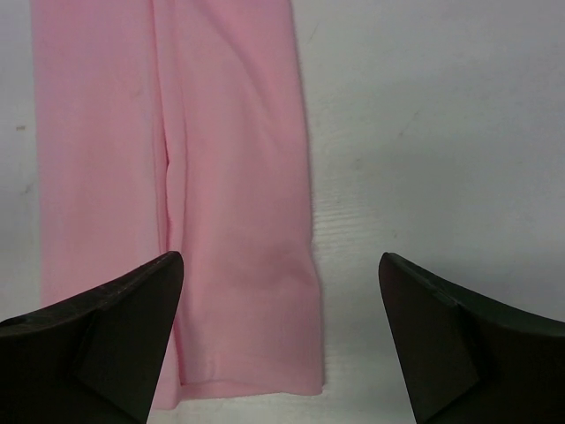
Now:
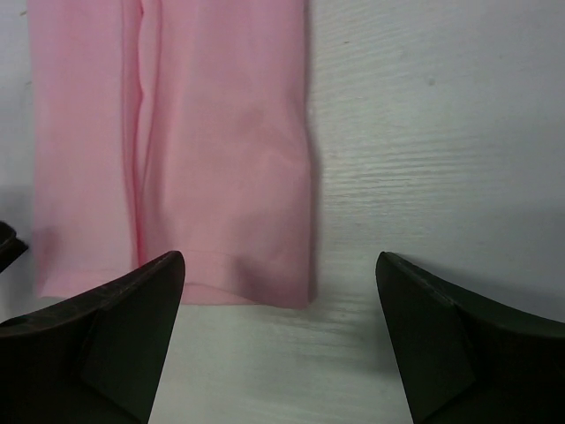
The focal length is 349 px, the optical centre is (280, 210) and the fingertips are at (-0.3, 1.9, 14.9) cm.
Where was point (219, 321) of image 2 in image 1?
[241, 410]
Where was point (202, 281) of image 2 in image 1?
[227, 377]
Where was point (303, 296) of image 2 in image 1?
[316, 382]
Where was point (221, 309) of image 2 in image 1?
[244, 401]
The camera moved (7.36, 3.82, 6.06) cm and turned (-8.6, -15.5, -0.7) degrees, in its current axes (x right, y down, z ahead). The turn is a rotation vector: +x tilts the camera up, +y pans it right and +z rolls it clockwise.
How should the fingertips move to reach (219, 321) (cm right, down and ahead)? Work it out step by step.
In image 1: (241, 410)
Lens distortion: small
Corrected for the turn = (241, 410) rotated by (8.6, 15.5, 0.7) degrees = (334, 346)
Shift in x = 334 - 219 = 115 px
Pixels from centre = 334 - 280 = 54 px
Depth = (focal length × move right - pixels from centre × move ahead) / shift = (349 × 7.36 - 54 × 6.06) / 115 = (2568.64 - 327.24) / 115 = 2241.4 / 115 = 19.5 cm
Right of the camera = (x - centre x) × depth / focal length = (219 - 280) × 19.5 / 349 = -3.4 cm
Down from the camera = (y - centre y) × depth / focal length = (321 - 210) × 19.5 / 349 = 6.2 cm
Offset = (right, down, depth) - fingertips = (-3.4, 6.2, 19.5) - (-0.3, 1.9, 14.9) = (-3.1, 4.3, 4.6) cm
Would the fingertips close on that exact spot? no
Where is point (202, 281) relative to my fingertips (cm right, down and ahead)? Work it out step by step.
In image 1: (227, 377)
Lens distortion: small
Corrected for the turn = (227, 377) rotated by (8.6, 15.5, 0.7) degrees = (321, 316)
Shift in x = 321 - 202 = 119 px
Pixels from centre = 321 - 280 = 41 px
Depth = (focal length × move right - pixels from centre × move ahead) / shift = (349 × 7.36 - 41 × 6.06) / 119 = (2568.64 - 248.46) / 119 = 2320.18 / 119 = 19.5 cm
Right of the camera = (x - centre x) × depth / focal length = (202 - 280) × 19.5 / 349 = -4.4 cm
Down from the camera = (y - centre y) × depth / focal length = (281 - 210) × 19.5 / 349 = 4.0 cm
Offset = (right, down, depth) - fingertips = (-4.4, 4.0, 19.5) - (-0.3, 1.9, 14.9) = (-4.1, 2.1, 4.6) cm
Would the fingertips close on that exact spot? no
